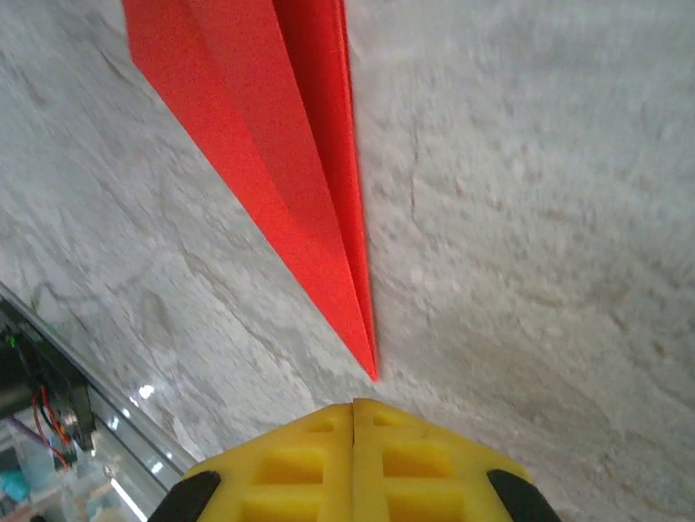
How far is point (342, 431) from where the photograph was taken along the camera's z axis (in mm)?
76

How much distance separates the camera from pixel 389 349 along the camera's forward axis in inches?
4.40

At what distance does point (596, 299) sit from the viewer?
7.6 cm

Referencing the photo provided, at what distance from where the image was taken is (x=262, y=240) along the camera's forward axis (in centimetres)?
13.4

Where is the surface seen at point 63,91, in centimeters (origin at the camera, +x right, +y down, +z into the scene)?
(-13.4, -8.0, 20.2)

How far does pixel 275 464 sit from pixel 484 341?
5.0 centimetres

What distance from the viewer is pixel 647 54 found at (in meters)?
0.063

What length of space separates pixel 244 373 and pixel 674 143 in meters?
0.145

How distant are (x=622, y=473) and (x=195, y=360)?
0.516 feet

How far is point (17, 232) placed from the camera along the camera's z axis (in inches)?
12.94

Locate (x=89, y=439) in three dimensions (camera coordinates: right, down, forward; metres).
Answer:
(-0.201, 0.139, 0.336)

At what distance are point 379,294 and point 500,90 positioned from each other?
54 millimetres

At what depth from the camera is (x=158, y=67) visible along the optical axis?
14.5cm

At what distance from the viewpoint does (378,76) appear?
93 mm

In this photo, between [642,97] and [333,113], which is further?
[333,113]

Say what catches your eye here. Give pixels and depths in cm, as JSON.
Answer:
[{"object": "paper plane", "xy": [275, 148], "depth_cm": 11.6}]

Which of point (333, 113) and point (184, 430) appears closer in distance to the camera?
point (333, 113)

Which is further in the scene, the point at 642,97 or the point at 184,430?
the point at 184,430
